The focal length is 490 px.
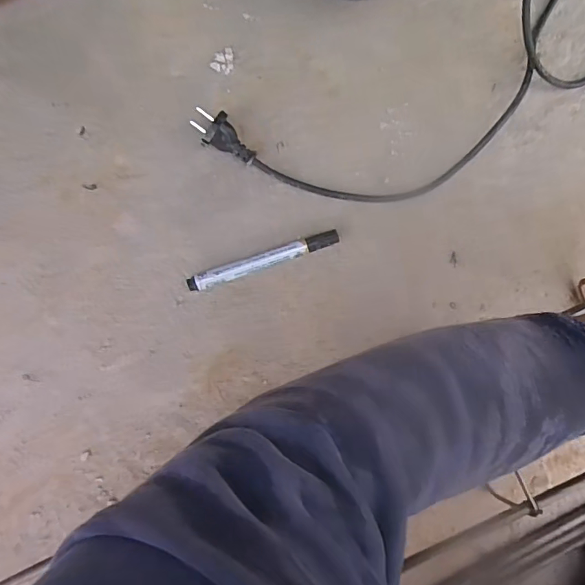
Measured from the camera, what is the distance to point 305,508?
0.18 m

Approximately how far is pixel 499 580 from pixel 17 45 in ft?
2.20

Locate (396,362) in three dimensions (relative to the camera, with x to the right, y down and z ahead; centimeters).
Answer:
(4.7, 3.2, 22.1)

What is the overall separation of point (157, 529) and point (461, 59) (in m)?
0.48

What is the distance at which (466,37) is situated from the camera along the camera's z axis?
1.538 feet

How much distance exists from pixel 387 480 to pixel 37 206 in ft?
1.34

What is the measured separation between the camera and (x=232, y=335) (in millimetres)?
454

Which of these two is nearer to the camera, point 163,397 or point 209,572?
point 209,572

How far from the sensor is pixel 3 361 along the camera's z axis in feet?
1.46

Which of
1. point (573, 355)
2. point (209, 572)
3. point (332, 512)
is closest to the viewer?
point (209, 572)

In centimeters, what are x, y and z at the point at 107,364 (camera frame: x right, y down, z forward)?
(-17.0, 6.7, 45.1)

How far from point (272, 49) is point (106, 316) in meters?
0.30

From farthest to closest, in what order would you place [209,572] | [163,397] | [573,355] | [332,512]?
1. [163,397]
2. [573,355]
3. [332,512]
4. [209,572]

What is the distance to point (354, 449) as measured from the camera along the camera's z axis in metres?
0.19

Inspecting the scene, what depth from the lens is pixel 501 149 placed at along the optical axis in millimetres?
462

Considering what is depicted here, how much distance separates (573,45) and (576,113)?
0.07m

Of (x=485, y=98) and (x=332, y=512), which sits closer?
(x=332, y=512)

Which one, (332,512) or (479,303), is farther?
(479,303)

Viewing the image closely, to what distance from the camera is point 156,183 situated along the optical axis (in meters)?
0.45

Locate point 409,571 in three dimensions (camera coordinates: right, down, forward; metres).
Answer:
(0.105, 0.251, 0.441)

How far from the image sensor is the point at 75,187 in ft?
1.50

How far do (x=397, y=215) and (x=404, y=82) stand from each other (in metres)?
0.13

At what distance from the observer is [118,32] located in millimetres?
454
